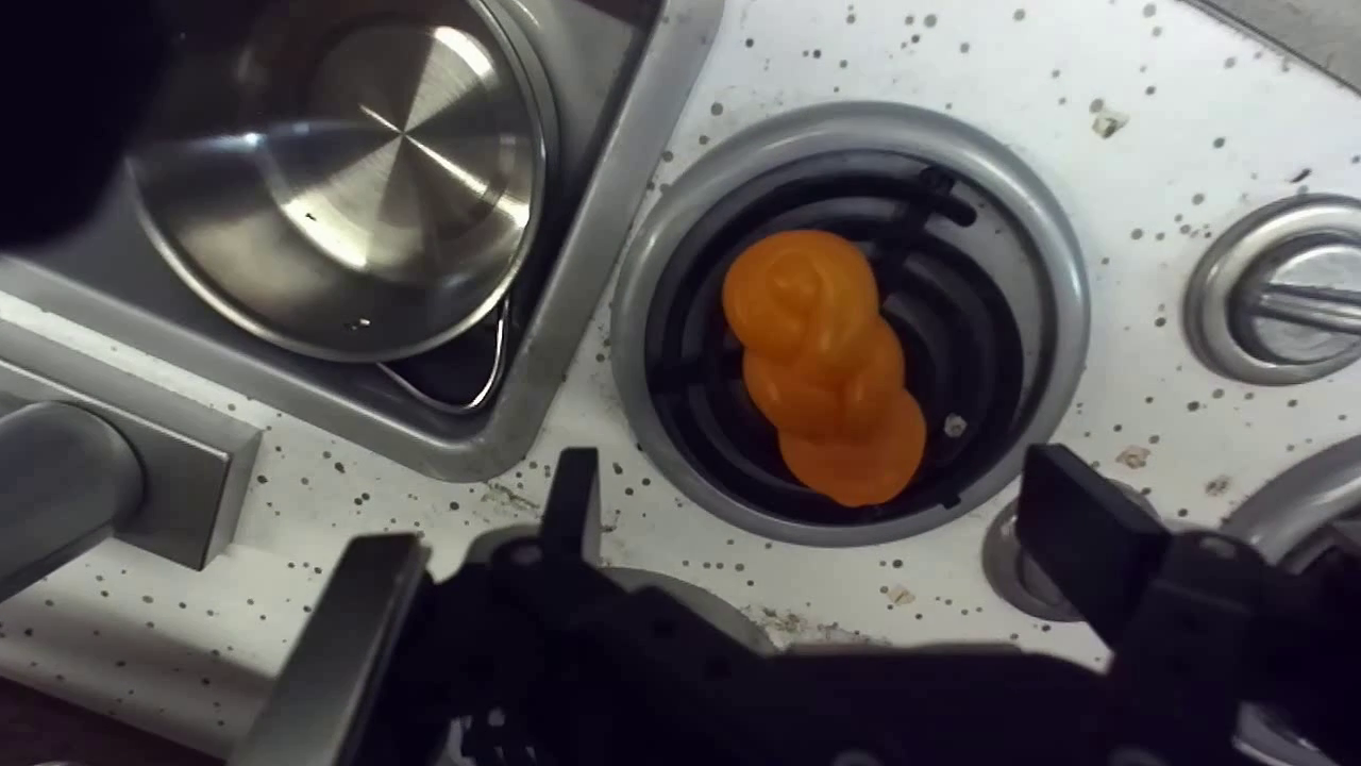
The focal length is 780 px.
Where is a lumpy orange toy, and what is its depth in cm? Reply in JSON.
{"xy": [824, 365], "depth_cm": 19.4}
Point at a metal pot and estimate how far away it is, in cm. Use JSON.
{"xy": [342, 155], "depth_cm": 22.9}
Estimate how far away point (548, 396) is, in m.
0.25
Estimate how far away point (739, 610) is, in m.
0.28
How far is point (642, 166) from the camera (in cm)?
21.5
